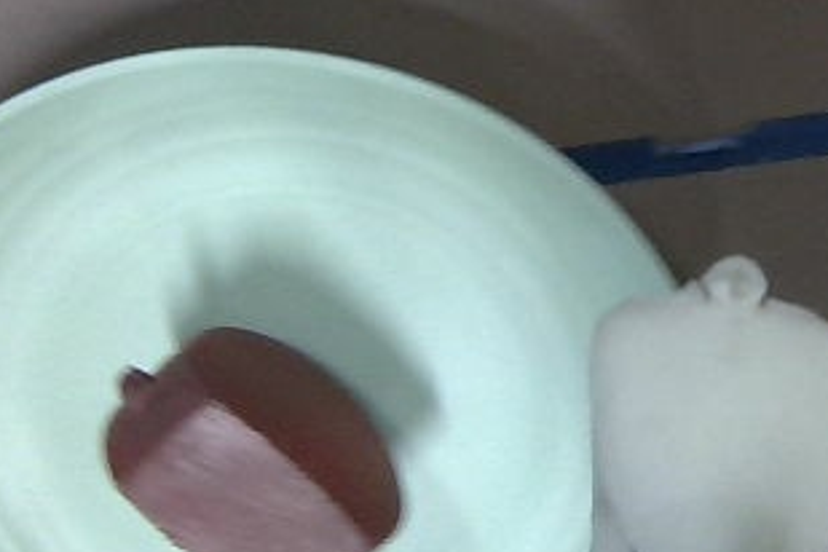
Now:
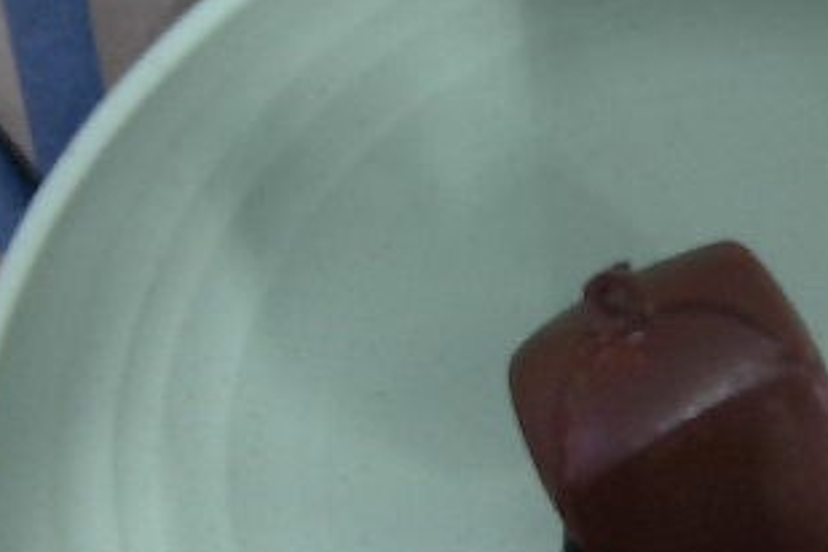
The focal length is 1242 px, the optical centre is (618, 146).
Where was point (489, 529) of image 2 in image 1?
hidden
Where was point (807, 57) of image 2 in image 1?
[274, 180]
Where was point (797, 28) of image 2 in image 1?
[261, 165]
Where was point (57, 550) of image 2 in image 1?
out of view
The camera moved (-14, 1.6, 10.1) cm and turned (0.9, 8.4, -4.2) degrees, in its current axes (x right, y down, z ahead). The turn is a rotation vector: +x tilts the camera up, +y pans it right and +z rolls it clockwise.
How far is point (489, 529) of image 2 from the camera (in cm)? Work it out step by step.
In image 1: hidden, so can't triangulate
Depth: about 17.8 cm
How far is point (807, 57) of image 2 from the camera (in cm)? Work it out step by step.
In image 1: (274, 180)
Lens distortion: small
Corrected for the turn = (274, 180) rotated by (-0.9, -8.4, 4.2) degrees = (66, 168)
Shift in x = 66 - 807 = -741 px
Pixels from centre = 66 - 618 = -552 px
Depth = (focal length * move right - pixels from centre * move ahead) / shift = (1242 * (-14) - (-552) * 10.1) / (-741) = (-17388 - (-5575.2)) / (-741) = -11812.8 / (-741) = 15.9 cm
